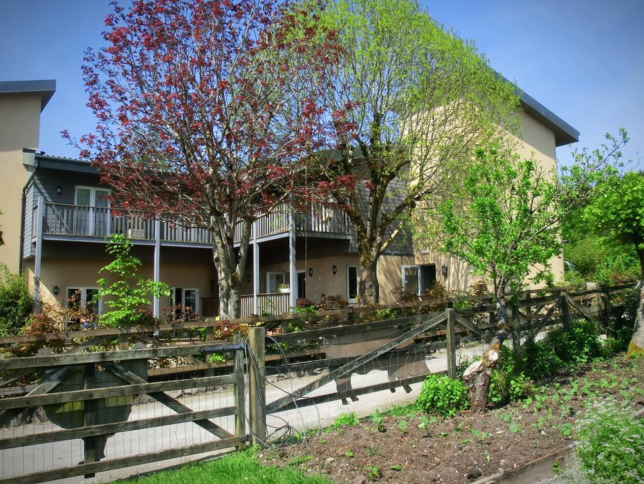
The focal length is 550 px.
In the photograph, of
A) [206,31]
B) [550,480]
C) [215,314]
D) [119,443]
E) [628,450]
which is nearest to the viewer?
[628,450]

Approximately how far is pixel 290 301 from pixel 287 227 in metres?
2.51

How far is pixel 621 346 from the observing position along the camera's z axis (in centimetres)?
1102

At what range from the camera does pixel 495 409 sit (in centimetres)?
696

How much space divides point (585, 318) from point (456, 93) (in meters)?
6.66

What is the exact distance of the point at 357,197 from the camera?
16.7 metres

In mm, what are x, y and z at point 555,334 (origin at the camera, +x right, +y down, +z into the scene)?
(4385, 1740, 10238)

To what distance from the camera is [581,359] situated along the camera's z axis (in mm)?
9766

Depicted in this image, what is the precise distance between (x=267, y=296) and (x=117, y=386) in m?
13.9

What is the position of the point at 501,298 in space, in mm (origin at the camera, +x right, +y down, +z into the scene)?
(2741, 863, 8356)

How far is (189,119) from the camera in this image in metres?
10.8

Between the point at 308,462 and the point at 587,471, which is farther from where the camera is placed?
the point at 308,462

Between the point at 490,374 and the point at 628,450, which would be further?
the point at 490,374

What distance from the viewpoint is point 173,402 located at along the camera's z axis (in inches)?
221

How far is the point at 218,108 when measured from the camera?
10799 mm

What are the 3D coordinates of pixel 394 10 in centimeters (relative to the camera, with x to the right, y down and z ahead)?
(182, -576, 1362)

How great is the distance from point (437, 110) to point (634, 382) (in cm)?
888

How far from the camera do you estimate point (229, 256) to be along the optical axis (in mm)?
11921

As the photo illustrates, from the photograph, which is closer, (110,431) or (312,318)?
(110,431)

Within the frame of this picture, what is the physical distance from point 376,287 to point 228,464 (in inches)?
433

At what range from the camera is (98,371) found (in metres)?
8.38

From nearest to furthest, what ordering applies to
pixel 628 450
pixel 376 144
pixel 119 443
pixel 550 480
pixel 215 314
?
pixel 628 450
pixel 550 480
pixel 119 443
pixel 376 144
pixel 215 314

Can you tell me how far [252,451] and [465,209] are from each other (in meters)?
8.68
